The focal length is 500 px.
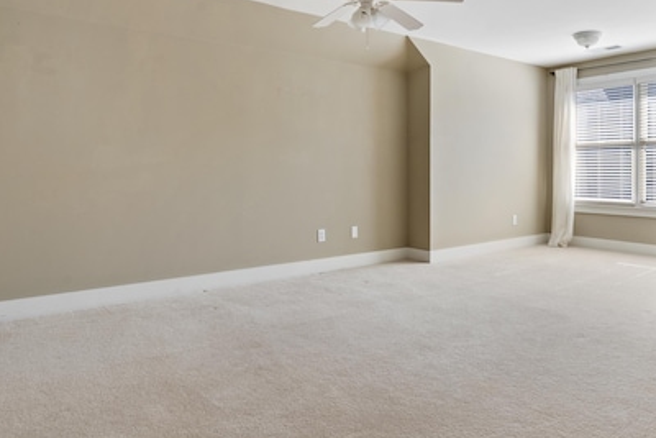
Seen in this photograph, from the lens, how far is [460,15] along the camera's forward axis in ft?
14.6

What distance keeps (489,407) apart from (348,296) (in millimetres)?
2162

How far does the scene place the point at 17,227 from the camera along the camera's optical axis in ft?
12.7

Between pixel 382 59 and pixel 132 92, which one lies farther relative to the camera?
pixel 382 59

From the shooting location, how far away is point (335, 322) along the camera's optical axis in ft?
12.1

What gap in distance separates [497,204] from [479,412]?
4570 millimetres

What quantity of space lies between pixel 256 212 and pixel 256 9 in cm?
188

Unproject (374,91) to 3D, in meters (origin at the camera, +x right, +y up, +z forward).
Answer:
(0.55, 1.48, 5.60)

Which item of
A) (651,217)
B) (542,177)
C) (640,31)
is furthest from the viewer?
(542,177)

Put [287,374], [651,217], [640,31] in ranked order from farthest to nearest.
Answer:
1. [651,217]
2. [640,31]
3. [287,374]

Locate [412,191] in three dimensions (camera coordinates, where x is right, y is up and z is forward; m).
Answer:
(1.03, 0.35, 5.94)

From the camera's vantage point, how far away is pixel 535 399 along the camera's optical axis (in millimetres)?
2379

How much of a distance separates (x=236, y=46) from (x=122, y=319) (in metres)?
2.53

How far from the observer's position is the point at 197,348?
3.23 metres

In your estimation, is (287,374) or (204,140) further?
(204,140)

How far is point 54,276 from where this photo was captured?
404 cm

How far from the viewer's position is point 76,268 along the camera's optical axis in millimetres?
4118

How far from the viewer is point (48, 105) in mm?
3892

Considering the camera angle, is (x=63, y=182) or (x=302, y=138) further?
(x=302, y=138)

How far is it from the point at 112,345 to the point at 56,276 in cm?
107

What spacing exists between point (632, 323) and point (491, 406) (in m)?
1.76

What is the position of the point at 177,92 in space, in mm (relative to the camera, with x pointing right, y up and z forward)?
(-1291, 1113, 4400)

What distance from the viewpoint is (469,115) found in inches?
237
